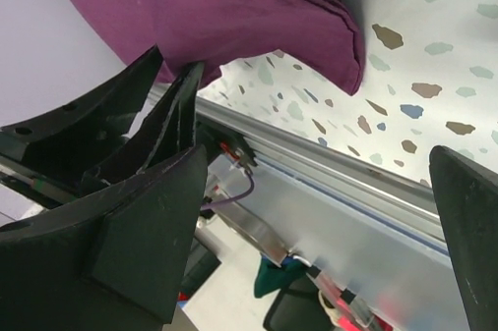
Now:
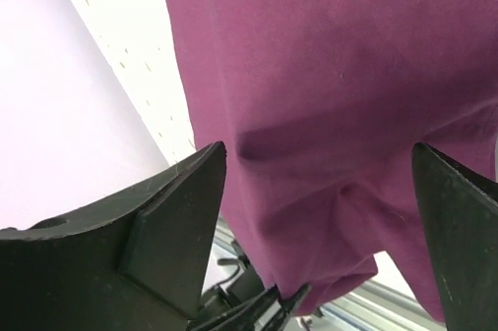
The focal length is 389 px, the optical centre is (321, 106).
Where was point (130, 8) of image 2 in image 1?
out of view
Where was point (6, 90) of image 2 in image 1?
out of view
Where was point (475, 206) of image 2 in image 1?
on the gripper
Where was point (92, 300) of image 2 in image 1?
on the gripper
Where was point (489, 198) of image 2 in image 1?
on the gripper
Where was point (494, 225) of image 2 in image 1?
on the gripper
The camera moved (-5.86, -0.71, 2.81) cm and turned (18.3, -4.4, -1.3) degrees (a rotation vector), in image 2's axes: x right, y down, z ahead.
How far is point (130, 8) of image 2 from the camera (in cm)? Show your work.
Match in image 1: out of view, so can't triangulate
Depth ≈ 45.2 cm
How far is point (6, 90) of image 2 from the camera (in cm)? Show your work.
Match in image 1: out of view, so can't triangulate
Depth ≈ 59.7 cm
